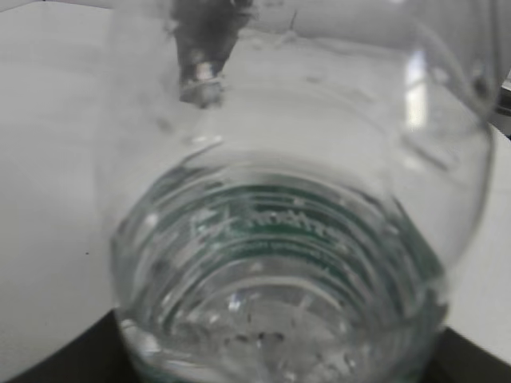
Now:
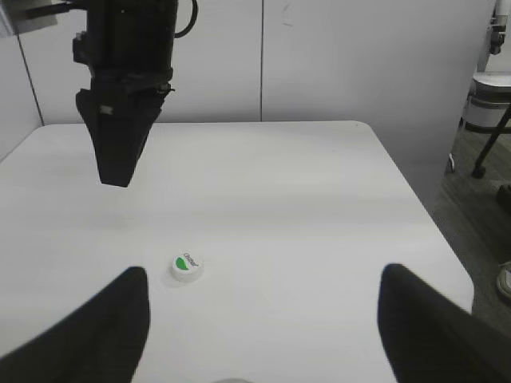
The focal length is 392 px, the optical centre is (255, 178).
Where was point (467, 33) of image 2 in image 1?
out of view
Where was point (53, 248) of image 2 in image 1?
[28, 78]
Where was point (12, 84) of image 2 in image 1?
out of view
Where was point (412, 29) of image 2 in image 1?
out of view
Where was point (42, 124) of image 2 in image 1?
[40, 0]
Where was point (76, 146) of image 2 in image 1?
[74, 17]
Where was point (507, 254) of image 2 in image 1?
out of view
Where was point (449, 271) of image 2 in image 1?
out of view
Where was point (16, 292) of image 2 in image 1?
out of view
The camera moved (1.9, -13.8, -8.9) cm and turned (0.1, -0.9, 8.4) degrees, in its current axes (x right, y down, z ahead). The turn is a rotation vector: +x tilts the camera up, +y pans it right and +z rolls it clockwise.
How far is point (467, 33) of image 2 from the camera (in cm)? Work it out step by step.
Same point in image 1: out of view, so can't triangulate
Depth by eye ≈ 69.9 cm
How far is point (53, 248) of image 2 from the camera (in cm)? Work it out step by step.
Same point in image 1: (28, 78)
Lens distortion: small
Corrected for the turn = (28, 78) rotated by (-0.1, 0.9, -8.4) degrees = (24, 113)
Shift in y = 113 - 248 = -135 px
Pixels from centre = 113 - 178 = -65 px
Depth = (focal length × move down - pixels from centre × move ahead) / shift = (392 × (-13.8) - (-65) × (-8.9)) / (-135) = (-5409.6 - 578.5) / (-135) = -5988.1 / (-135) = 44.4 cm
